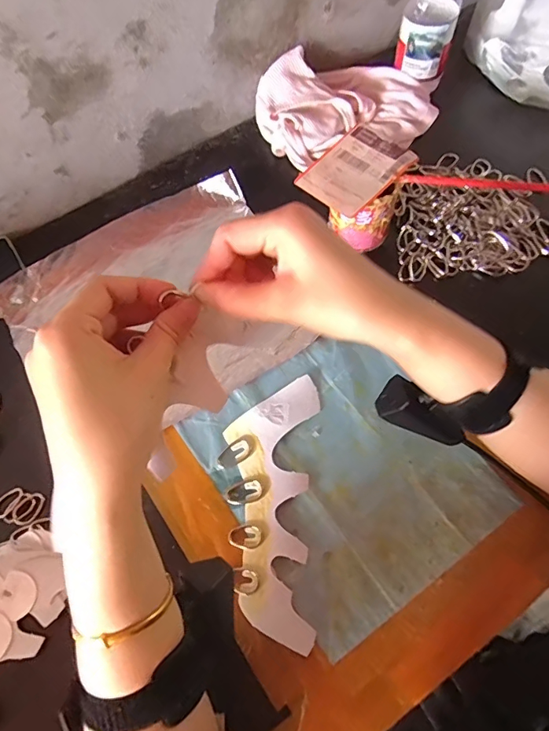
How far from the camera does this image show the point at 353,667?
34.4 centimetres

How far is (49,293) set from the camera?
0.489 m

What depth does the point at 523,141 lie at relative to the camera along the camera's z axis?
0.628m

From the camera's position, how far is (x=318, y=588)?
0.364 meters

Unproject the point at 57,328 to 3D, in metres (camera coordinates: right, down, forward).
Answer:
(-0.105, -0.018, 0.220)

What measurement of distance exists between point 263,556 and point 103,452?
0.702 feet

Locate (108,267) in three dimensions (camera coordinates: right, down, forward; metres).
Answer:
(-0.184, -0.109, 0.505)

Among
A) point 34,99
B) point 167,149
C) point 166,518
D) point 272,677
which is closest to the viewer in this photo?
point 272,677

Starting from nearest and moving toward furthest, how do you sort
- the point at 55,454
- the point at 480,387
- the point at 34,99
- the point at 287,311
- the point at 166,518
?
the point at 55,454 < the point at 287,311 < the point at 480,387 < the point at 166,518 < the point at 34,99

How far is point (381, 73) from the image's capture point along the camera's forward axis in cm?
58.6

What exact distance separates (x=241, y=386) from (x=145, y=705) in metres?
0.261

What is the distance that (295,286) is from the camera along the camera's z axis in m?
0.252

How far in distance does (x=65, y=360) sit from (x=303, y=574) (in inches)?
10.25

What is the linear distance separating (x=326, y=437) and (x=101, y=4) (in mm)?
447

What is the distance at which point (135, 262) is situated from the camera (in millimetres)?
510

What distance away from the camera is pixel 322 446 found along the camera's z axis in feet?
1.351

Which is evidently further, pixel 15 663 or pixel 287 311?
pixel 15 663

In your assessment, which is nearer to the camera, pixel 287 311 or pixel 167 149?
pixel 287 311

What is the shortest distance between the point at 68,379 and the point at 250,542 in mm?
231

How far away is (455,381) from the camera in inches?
11.35

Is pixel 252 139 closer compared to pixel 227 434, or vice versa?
pixel 227 434

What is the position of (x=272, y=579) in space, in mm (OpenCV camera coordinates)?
(-2, 172, 366)

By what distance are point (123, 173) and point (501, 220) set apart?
0.445m
